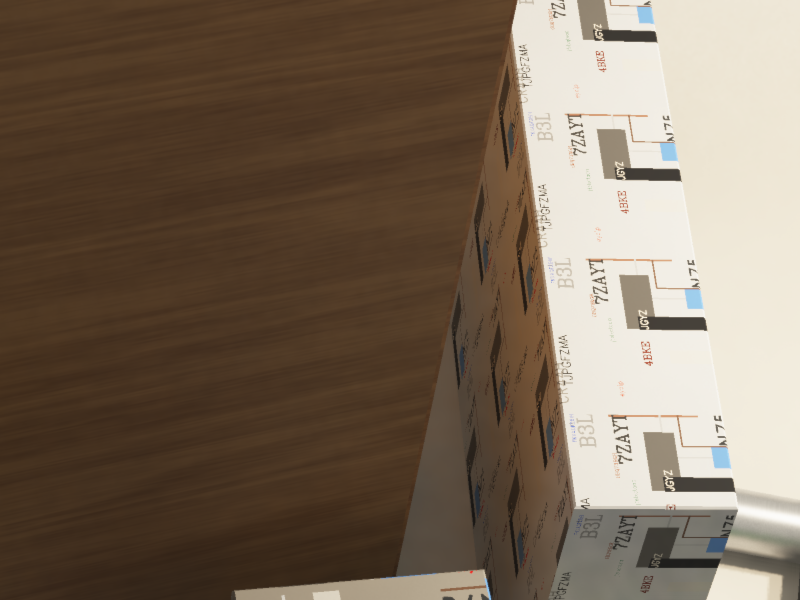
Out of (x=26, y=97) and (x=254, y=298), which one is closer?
(x=26, y=97)

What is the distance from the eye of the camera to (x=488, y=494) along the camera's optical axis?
128.1cm

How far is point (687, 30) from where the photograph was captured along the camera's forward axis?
4.977 feet

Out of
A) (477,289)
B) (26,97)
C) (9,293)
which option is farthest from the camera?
(477,289)

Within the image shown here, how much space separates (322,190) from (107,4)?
0.124m

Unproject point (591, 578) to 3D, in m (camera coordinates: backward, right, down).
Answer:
(-1.141, 0.070, 0.101)

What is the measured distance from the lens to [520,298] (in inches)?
47.80

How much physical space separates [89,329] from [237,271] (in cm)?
5.0

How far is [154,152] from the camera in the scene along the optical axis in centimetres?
92.3

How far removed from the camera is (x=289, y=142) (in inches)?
37.02

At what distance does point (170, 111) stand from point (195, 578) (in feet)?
0.844

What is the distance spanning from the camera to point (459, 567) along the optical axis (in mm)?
1307

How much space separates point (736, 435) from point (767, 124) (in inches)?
7.33

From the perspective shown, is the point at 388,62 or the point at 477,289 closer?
the point at 388,62

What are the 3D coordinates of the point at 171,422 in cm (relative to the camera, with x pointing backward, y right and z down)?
(-103.5, -7.5, 4.0)

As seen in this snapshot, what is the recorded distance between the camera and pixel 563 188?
1.196 metres

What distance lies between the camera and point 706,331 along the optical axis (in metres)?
1.161

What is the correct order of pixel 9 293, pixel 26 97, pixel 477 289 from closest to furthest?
pixel 26 97 → pixel 9 293 → pixel 477 289

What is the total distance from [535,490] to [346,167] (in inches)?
10.01

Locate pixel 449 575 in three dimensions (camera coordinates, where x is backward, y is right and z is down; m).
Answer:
(-1.110, 0.017, 0.097)

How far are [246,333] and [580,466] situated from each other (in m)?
0.162

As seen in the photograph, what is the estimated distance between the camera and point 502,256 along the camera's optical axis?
1255 mm

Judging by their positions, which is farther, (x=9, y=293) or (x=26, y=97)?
(x=9, y=293)
